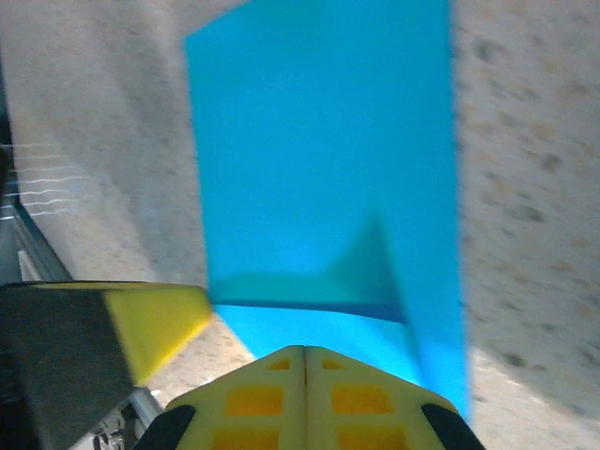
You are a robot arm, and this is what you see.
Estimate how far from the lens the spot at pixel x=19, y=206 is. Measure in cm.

Approx. 50.8 centimeters

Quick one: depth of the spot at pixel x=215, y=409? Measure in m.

Approx. 0.063 meters

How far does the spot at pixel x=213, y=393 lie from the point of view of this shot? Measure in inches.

Approx. 2.7 inches

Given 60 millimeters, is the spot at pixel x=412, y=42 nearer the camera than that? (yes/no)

No

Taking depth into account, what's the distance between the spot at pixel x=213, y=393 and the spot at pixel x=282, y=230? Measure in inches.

Approx. 3.1 inches

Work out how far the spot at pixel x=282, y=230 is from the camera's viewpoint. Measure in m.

Approx. 0.140 meters

